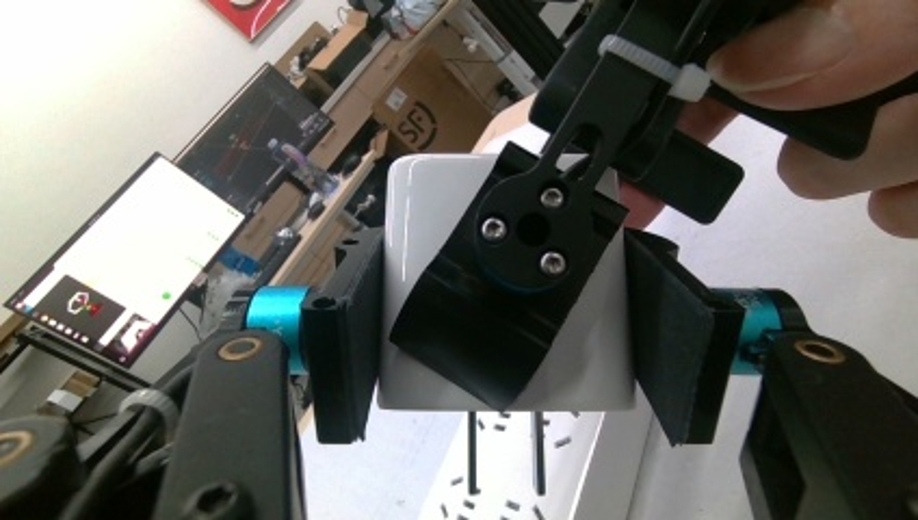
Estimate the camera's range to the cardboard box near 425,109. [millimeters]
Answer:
Approximately 2653 mm
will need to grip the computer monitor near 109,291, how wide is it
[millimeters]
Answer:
Approximately 364 mm
